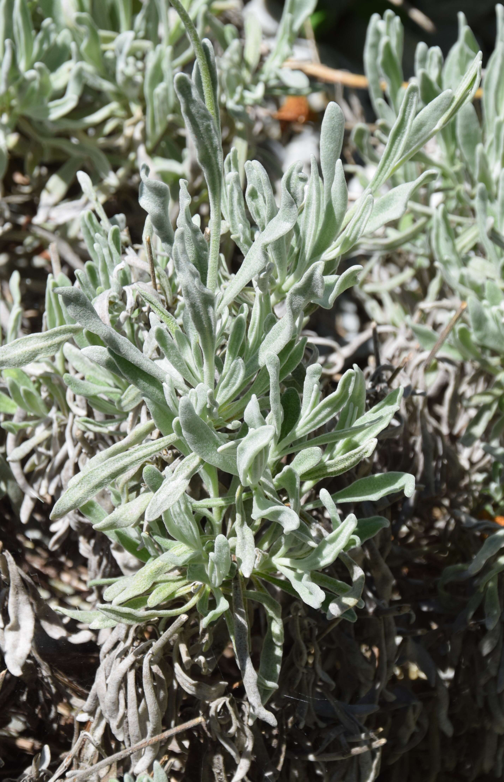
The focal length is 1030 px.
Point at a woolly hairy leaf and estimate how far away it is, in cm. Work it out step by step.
Pixel: (105, 475)
Opposite edges: (51, 513), (174, 435)
Size in the image = √((174 − 51)² + (513 − 435)²) = 146 px
Actual size ≈ 3.8 cm
Distance from the camera = focal length × actual size / size in the image = 1030 × 3.8 / 146 = 26.8 cm
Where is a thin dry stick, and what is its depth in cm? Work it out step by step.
Pixel: (340, 75)
Opposite edges: (282, 66), (479, 97)
Size in the image = √((479 − 282)² + (97 − 66)²) = 199 px
Actual size ≈ 8.5 cm
Distance from the camera = focal length × actual size / size in the image = 1030 × 8.5 / 199 = 44.0 cm
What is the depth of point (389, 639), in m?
0.321
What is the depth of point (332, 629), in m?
0.314
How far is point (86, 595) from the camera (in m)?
0.326
